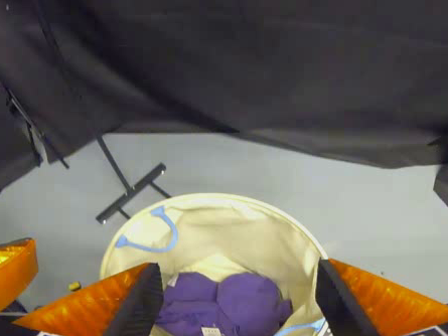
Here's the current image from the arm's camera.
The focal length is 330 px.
(1) Give an estimate of the distance between the spot at pixel (66,324) and the spot at pixel (439,108). I need it in cm. No need to be exact. Just the number.
Solution: 115
(2) Report the depth value at the spot at pixel (134,168). I need it in cm. No need to be exact. Just the number.
Solution: 123
(3) Tell me the distance between the camera and the spot at pixel (66,324). I need it in cm. No need to be exact. Just the number.
Solution: 9
(4) Give me the depth of the spot at pixel (207,32). I need it in cm. No need to be exact. Just the number.
Solution: 76
(5) Report the depth value at the spot at pixel (422,129). I need it in cm. No need to be exact. Just the number.
Solution: 100
(6) Taking 220 centimeters as the threshold, is the spot at pixel (439,108) beyond it from the camera?
Solution: No
(7) Work out how far the spot at pixel (200,165) is from the camera's viewpoint. I need it in cm. No need to be exact. Just the number.
Solution: 121
(8) Find the distance between the spot at pixel (332,125) and the camera. I need it in cm. No need to be exact. Just the number.
Solution: 103
